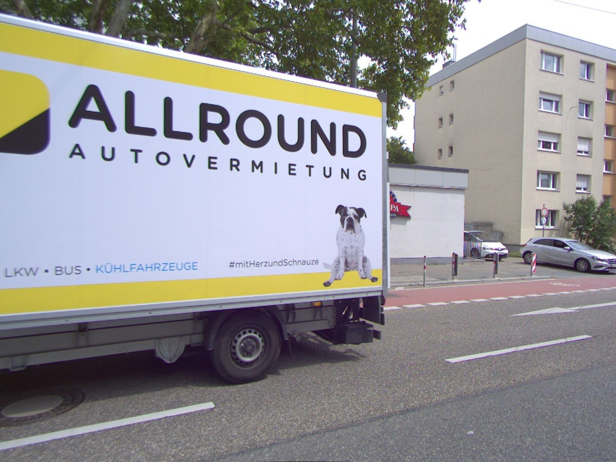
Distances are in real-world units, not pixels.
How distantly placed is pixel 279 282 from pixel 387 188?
1706 millimetres

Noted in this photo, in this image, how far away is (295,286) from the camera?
154 inches

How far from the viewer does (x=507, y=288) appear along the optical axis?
10.9 meters

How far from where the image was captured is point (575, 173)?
2981 cm

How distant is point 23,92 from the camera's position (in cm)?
287

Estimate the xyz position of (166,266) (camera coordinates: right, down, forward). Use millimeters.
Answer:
(-1252, 305, 3344)

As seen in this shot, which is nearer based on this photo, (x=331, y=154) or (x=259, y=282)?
(x=259, y=282)

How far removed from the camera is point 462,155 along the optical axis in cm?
3213

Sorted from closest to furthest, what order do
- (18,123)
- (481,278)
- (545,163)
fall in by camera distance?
(18,123) → (481,278) → (545,163)

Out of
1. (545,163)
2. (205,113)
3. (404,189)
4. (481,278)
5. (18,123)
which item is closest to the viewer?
(18,123)

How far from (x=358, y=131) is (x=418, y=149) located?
34.3 inches

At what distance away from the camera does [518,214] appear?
27293mm

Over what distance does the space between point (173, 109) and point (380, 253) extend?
8.71ft

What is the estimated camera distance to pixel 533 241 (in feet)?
64.8

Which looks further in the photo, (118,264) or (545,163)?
(545,163)

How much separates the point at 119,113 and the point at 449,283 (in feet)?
35.1

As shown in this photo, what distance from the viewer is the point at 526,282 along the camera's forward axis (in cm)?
1233

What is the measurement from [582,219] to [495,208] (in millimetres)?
5658

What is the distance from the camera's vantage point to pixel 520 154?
1071 inches

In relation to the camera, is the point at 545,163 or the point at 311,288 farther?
the point at 545,163

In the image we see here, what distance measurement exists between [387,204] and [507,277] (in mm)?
11374

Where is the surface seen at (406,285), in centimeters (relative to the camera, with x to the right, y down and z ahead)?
(120, 64, 460)

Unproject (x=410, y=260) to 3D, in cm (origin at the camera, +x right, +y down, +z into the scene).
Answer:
(125, 35, 461)
